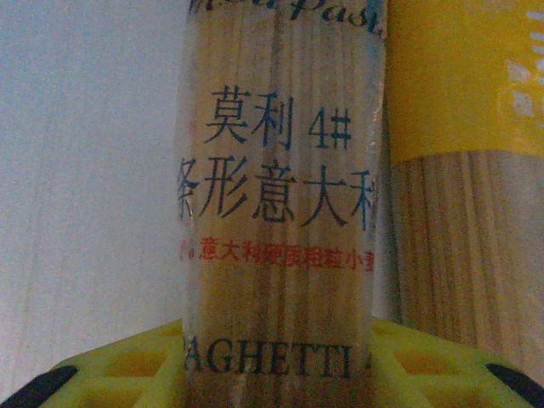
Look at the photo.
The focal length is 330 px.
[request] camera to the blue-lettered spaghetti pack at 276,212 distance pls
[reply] 7.0 centimetres.
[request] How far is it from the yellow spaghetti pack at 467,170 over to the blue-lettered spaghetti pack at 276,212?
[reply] 7.8 centimetres.
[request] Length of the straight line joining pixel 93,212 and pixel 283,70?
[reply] 7.7 centimetres.
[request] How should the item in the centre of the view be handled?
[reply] Gently, without bending it
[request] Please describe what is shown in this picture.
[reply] A clear pack of spaghetti with blue and red Chinese lettering stands between yellow gripper fingers, with another pack of long, thin strands bearing a yellow label to its right.
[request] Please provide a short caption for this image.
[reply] Spaghetti pack between yellow gripper fingers
